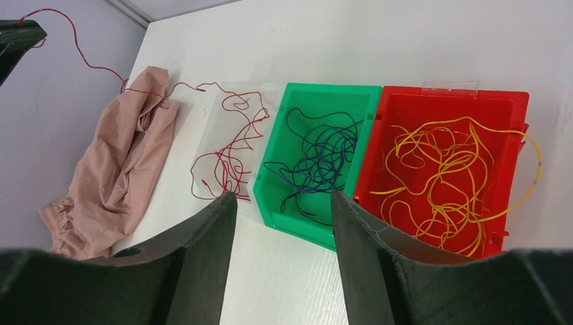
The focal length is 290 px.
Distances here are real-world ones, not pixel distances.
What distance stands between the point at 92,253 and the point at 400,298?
620mm

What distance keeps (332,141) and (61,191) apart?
68.2cm

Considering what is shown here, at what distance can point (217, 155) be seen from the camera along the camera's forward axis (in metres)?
0.502

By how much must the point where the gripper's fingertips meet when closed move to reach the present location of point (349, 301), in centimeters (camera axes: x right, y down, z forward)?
(2.6, 3.5, -4.0)

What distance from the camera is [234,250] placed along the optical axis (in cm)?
43.5

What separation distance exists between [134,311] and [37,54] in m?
0.807

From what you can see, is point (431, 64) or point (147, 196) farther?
point (147, 196)

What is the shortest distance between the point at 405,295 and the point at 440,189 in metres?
0.286

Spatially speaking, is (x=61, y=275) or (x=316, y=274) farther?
(x=316, y=274)

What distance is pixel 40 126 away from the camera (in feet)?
2.124

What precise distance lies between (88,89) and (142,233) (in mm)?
413

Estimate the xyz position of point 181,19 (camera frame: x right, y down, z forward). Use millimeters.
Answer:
(-249, -345, 696)

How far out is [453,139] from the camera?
12.07 inches

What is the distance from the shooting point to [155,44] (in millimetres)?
727

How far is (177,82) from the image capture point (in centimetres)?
63.1

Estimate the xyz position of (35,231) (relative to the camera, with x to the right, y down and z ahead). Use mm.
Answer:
(-572, 157, 664)

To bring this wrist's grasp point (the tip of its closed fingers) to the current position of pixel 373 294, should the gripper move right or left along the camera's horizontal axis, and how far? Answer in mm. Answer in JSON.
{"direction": "right", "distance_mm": 26}

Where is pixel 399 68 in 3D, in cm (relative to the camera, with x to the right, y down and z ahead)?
(14.9, -12.3, 38.0)

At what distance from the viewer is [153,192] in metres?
0.571

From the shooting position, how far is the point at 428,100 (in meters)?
0.277

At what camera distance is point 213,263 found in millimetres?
103

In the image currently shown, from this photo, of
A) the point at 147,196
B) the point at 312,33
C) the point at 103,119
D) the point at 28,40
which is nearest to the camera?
the point at 28,40

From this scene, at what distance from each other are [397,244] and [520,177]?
11.22 inches

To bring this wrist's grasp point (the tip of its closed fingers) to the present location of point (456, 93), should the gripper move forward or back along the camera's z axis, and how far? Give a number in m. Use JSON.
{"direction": "forward", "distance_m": 0.111}

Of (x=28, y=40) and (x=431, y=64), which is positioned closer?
(x=28, y=40)

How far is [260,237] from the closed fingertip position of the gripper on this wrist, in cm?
28.5

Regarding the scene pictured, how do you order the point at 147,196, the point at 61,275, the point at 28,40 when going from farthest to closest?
the point at 147,196
the point at 28,40
the point at 61,275
